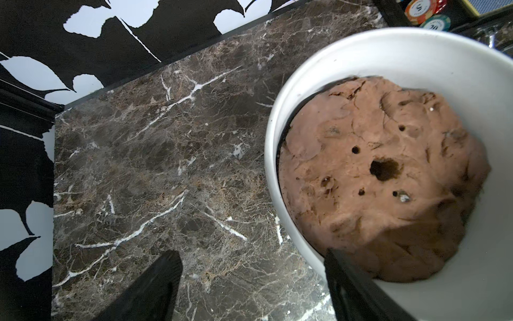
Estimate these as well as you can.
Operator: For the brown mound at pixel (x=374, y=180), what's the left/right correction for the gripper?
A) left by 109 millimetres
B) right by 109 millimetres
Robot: B
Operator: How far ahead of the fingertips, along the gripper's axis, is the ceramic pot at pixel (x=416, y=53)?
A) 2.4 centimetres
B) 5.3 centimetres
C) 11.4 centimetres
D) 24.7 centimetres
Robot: C
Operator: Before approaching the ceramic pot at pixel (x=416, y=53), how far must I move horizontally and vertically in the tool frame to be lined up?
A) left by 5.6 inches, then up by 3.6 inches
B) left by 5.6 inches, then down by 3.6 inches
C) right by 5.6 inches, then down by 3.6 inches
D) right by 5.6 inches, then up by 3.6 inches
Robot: D
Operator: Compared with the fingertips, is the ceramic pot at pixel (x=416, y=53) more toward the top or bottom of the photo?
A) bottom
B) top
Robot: B
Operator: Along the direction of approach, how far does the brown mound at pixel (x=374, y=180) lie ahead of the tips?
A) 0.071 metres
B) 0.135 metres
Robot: A
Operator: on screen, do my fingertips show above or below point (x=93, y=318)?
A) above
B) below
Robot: A
